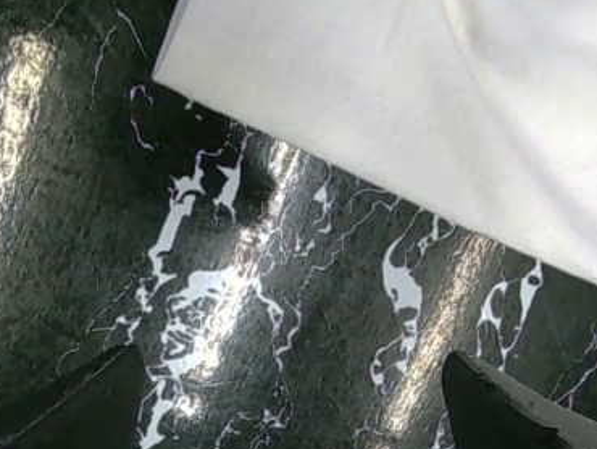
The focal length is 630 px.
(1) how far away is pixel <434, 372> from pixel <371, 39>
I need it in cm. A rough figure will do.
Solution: 15 centimeters
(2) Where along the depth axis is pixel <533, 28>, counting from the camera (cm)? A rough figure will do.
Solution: 25 centimeters
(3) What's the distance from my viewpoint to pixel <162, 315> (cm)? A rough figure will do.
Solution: 25 centimeters
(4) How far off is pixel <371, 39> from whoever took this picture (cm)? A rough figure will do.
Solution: 23 centimeters
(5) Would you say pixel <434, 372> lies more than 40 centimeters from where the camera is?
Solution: nope
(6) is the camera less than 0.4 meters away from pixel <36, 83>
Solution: yep
